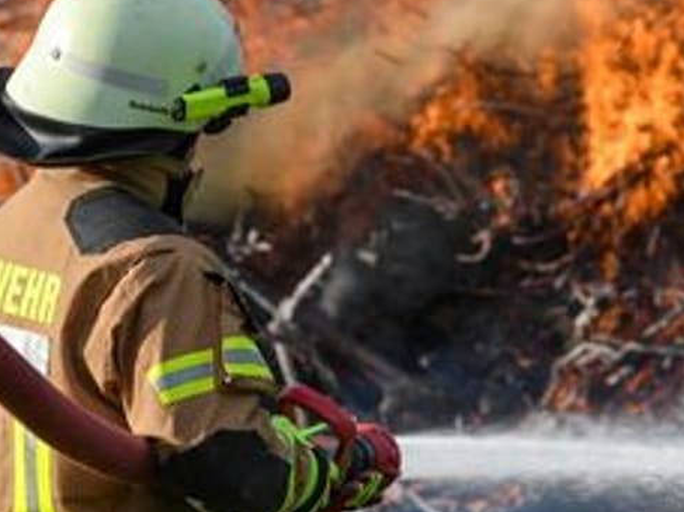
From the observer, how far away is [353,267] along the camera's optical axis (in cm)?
1616

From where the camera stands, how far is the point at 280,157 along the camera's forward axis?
53.6ft

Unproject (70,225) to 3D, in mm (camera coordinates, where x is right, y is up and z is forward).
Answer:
(-398, 45, 7665)

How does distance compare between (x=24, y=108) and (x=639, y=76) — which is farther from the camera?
(x=639, y=76)

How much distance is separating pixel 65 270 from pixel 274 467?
469mm

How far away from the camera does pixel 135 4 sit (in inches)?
313

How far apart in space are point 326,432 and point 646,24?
8.00 meters

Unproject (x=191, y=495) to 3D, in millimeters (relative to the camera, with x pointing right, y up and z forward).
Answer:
(-213, -340, 7405)

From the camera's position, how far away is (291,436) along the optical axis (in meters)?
7.57

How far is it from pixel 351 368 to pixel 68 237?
828 centimetres

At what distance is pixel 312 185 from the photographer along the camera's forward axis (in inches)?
644

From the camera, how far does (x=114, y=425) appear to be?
293 inches

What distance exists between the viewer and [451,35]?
52.8 ft

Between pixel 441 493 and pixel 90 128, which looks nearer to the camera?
pixel 90 128

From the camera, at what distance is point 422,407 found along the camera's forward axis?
1578cm

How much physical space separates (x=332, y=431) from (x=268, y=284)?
8445 mm

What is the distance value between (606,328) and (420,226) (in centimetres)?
87

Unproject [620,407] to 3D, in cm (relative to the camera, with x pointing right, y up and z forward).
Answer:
(82, -44, 1533)

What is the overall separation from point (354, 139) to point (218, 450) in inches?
350

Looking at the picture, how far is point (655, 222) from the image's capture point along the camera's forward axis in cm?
1574

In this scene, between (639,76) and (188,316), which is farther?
(639,76)
